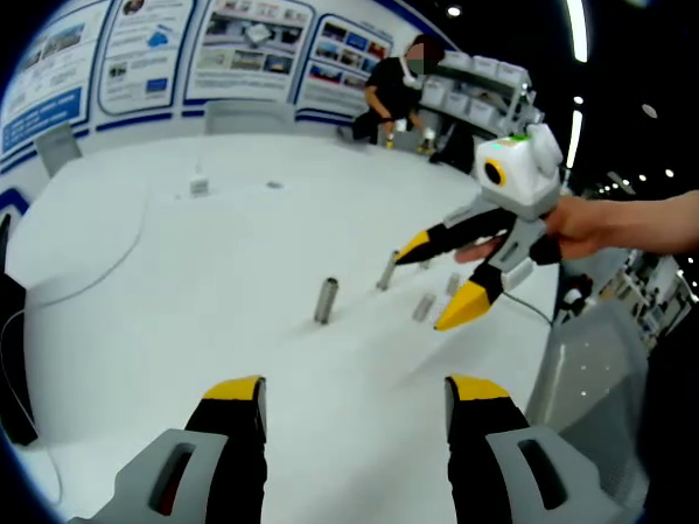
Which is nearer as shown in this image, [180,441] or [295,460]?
[180,441]

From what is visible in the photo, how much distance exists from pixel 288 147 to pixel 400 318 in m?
0.769

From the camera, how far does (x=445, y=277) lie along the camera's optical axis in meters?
0.399

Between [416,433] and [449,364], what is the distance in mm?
99

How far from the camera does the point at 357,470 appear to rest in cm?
14.3

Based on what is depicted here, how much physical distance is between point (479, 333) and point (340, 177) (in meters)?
0.528

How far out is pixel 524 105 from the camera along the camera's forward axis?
6.216ft

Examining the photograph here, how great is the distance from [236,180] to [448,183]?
0.948 meters

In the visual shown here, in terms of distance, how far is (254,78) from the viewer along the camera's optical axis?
5.096ft

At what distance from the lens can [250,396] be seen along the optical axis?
7.6 cm

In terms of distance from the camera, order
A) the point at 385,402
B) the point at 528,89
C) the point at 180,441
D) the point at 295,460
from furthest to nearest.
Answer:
the point at 528,89, the point at 385,402, the point at 295,460, the point at 180,441

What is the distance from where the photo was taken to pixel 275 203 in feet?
1.451

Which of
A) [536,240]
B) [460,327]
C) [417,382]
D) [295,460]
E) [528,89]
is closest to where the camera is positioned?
[295,460]

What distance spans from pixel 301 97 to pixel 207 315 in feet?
7.799

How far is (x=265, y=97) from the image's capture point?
1.738 meters

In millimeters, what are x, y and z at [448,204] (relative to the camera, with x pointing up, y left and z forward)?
(191, -330, 764)

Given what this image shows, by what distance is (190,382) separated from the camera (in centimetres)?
16.2

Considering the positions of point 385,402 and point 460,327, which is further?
point 460,327

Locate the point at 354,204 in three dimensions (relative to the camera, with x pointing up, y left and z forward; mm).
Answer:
(125, -10, 531)

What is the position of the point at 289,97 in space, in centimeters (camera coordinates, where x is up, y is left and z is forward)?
(151.6, 55.1, 187.6)

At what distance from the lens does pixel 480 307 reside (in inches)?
6.88

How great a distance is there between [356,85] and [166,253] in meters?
2.682

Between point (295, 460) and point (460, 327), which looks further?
point (460, 327)
